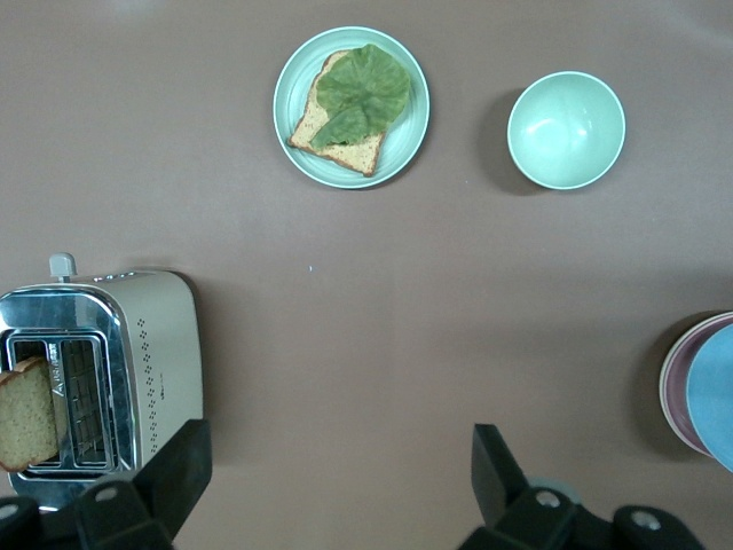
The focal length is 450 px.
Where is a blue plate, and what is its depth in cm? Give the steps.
Pixel: (406, 134)
Edge pixels: (351, 26), (351, 188)
Span in pixels = 188 - 26 = 162 px
Real span ≈ 20.1 cm
Depth = focal length × real span / span in pixels = 450 × 20.1 / 162 = 55.8 cm
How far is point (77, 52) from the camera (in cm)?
59.7
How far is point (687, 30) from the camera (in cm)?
54.4
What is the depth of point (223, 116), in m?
0.594
